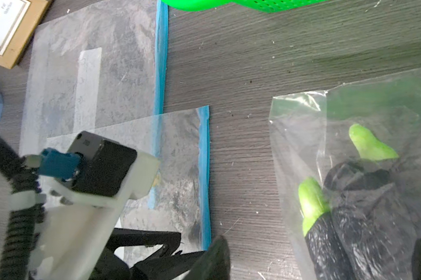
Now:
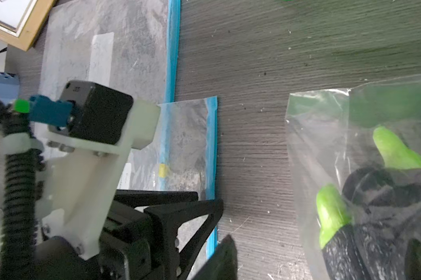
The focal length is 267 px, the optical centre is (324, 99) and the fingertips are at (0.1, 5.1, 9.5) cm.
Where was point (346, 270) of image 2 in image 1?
[327, 253]
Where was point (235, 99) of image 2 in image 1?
[223, 106]
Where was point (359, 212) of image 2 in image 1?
[335, 198]
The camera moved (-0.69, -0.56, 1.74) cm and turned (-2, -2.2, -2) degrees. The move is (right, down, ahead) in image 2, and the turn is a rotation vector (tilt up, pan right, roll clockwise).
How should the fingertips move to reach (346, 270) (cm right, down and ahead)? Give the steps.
In image 1: (327, 253)
Lens distortion: small
Corrected for the turn = (327, 253) rotated by (2, 2.2, 2) degrees = (332, 241)
Parallax in y = 241 - 270 = -29 px
Pixels from centre = 241 - 99 = 142 px
Depth = (focal length * move down - pixels from centre * move ahead) / parallax = (267 * (-0.56) - 142 * 1.74) / (-29) = (-149.52 - 247.08) / (-29) = -396.6 / (-29) = 13.7 cm
Right of the camera: about 1.2 cm
Down from the camera: about 8.2 cm
From the fingertips = (right, down, depth) - fingertips = (1.2, 8.2, 13.7) - (0.1, 5.1, 9.5) = (1.1, 3.1, 4.2) cm
Between the fingers? no
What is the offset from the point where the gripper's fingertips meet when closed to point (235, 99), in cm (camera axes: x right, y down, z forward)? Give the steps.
In image 1: (223, 106)
Lens distortion: small
Corrected for the turn = (223, 106) rotated by (2, 2.2, 2) degrees = (235, 93)
Parallax in y = 93 - 99 = -6 px, too small to triangulate
Depth: about 26.5 cm
Right of the camera = (x - centre x) * depth / focal length = (235 - 324) * 26.5 / 267 = -8.8 cm
Down from the camera = (y - centre y) * depth / focal length = (99 - 99) * 26.5 / 267 = 0.0 cm
From the fingertips = (right, down, depth) - fingertips = (-8.8, 0.0, 26.5) - (0.1, 5.1, 9.5) = (-8.9, -5.1, 17.0) cm
Between the fingers? no
